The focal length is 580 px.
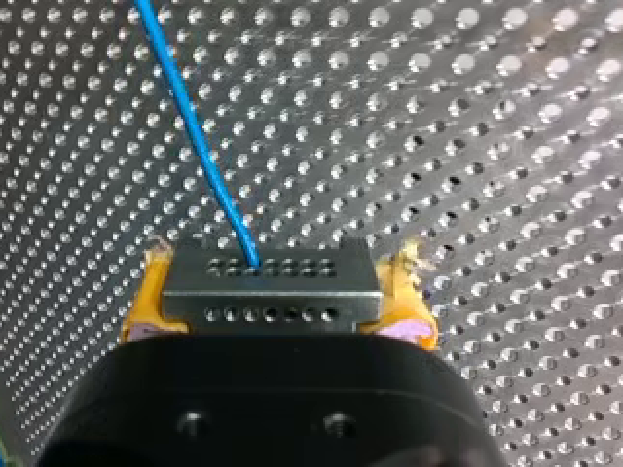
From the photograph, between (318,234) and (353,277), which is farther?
(318,234)

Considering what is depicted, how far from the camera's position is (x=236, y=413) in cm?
7.3

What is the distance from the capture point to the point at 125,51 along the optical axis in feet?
1.105

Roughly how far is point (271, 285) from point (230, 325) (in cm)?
1.2

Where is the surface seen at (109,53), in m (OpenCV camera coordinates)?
(-0.120, -0.108, 0.343)

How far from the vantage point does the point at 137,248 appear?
1.347 ft

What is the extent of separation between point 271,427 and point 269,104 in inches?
10.52

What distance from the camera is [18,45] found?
0.368 meters

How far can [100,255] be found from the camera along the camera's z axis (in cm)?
43.0

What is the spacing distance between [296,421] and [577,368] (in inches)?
11.81

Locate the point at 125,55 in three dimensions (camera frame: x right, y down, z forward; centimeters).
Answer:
(-10.9, -10.5, 33.8)

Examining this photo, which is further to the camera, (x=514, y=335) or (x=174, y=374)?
(x=514, y=335)

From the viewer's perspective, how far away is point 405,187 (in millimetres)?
315

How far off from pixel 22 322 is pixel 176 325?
1.511 feet

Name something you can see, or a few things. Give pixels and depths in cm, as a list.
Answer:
- connector (273,283): 11.6 cm

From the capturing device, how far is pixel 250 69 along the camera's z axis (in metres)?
0.315

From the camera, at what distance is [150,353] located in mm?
82

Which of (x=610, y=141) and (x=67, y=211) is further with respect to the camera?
(x=67, y=211)
